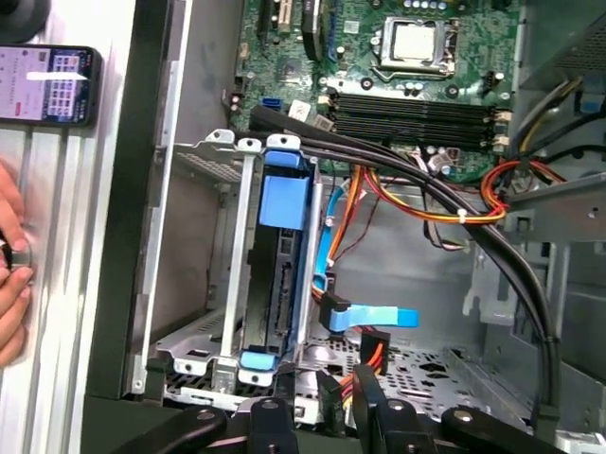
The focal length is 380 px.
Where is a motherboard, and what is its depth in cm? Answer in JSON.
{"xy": [411, 76], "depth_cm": 33.0}
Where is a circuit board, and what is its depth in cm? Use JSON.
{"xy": [275, 70], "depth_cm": 34.1}
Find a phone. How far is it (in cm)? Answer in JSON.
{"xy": [49, 82], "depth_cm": 36.8}
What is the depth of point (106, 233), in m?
0.18
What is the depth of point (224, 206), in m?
0.36
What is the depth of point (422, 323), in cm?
34.0
